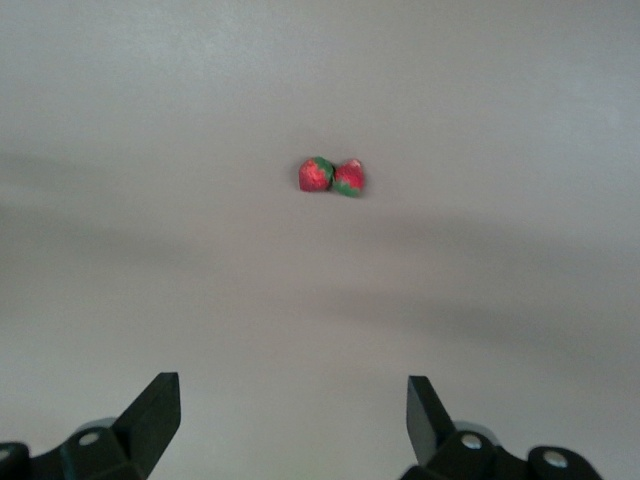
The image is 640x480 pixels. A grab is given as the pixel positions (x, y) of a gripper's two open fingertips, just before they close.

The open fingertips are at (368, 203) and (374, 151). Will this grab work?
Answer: No

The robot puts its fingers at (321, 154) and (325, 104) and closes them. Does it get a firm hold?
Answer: No

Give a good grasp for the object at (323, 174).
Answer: [[329, 200], [333, 148]]

